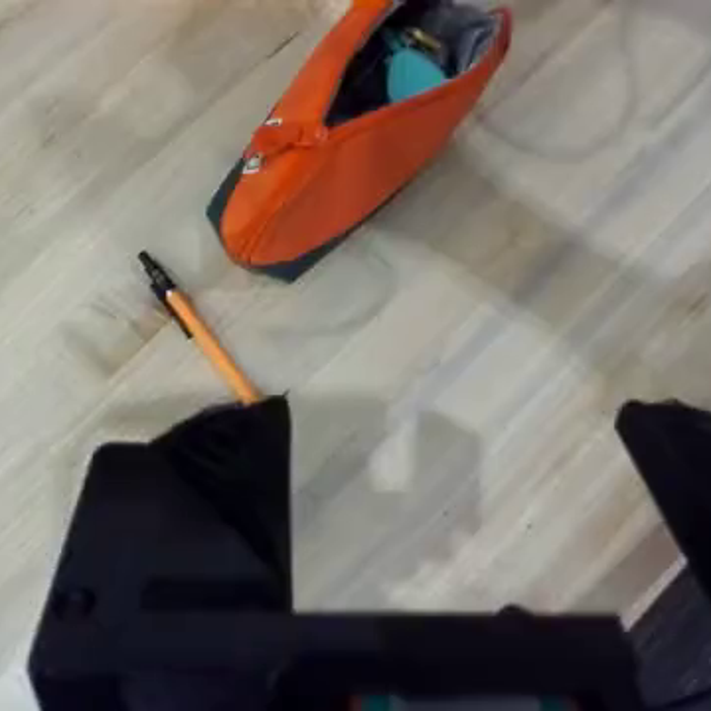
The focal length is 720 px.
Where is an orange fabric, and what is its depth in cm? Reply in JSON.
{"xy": [334, 168], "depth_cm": 41.4}
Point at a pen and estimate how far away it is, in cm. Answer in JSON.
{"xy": [164, 287], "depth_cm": 46.9}
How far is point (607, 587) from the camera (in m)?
0.478
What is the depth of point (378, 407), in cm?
48.0
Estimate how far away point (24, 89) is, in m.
0.485
